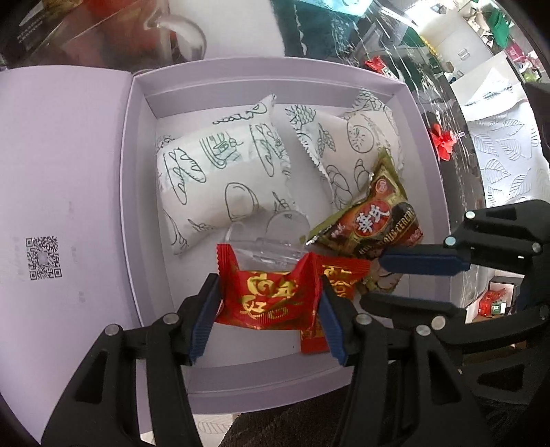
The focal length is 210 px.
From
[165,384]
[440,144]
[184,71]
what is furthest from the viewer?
[440,144]

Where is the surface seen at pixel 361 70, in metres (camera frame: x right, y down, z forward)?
(0.088, -0.152, 0.154)

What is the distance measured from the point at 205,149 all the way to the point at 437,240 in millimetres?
229

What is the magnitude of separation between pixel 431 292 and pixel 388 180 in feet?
0.520

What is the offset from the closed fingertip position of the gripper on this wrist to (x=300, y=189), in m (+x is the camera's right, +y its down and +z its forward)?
(0.027, -0.067, 0.062)

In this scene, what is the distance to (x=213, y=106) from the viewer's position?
0.604ft

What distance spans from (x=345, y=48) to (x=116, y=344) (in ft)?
1.258

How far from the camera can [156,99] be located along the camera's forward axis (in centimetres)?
15.0

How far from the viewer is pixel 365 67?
21.9cm

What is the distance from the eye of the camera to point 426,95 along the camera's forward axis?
24.3cm

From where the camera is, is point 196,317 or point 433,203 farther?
point 433,203

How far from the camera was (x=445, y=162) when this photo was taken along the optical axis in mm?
233

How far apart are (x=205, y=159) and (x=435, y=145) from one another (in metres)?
0.311

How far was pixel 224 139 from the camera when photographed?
0.472 feet

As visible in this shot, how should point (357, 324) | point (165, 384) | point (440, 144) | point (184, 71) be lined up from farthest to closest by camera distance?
point (440, 144)
point (184, 71)
point (357, 324)
point (165, 384)

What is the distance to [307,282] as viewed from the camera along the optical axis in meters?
0.108

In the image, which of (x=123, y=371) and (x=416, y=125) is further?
(x=416, y=125)

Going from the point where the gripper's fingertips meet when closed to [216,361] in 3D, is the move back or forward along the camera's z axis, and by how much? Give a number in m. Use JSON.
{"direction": "forward", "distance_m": 0.042}

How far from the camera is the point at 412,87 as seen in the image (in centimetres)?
23.8

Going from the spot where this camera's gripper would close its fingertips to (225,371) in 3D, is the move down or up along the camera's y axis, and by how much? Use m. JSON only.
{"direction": "down", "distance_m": 0.108}

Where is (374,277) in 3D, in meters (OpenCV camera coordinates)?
(0.079, 0.041, 0.146)

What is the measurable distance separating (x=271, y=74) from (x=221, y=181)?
0.357ft

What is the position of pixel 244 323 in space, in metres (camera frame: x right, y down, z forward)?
(-0.016, 0.055, 0.108)

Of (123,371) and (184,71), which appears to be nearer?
(123,371)

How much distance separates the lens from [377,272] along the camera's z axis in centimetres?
14.5

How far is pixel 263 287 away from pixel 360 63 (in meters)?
0.316

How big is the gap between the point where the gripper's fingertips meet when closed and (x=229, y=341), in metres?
0.098
